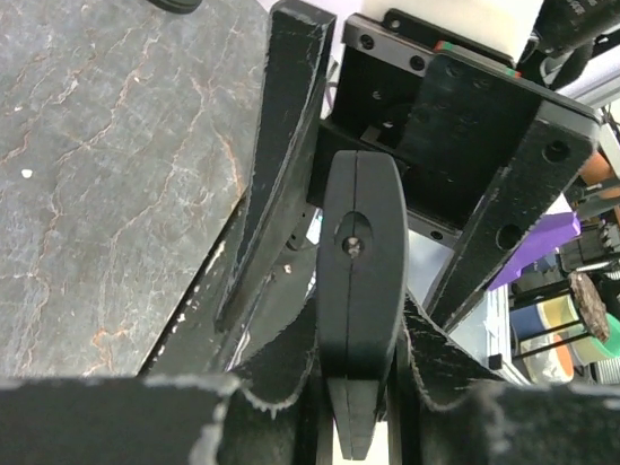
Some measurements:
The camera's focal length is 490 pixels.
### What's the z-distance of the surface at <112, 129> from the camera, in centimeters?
45.2 centimeters

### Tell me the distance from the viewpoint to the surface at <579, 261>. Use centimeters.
312.5 centimeters

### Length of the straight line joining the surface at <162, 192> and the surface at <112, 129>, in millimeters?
69 millimeters

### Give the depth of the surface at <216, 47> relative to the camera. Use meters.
0.604 meters

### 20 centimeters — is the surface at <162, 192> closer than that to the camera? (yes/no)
No

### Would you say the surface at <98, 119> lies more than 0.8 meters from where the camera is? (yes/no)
No

